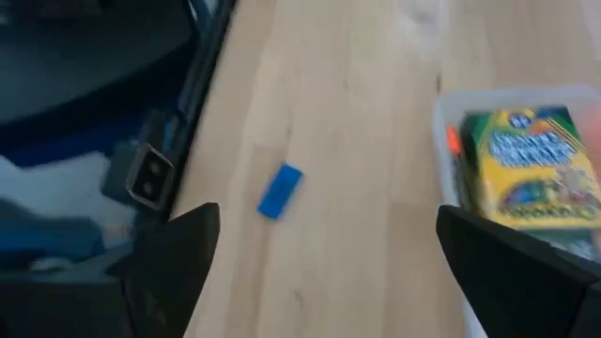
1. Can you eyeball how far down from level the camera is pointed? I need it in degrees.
65 degrees
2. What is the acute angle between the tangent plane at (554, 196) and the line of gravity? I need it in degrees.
85 degrees
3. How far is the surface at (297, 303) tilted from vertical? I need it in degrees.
90 degrees
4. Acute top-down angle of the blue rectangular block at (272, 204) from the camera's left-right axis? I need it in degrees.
64 degrees
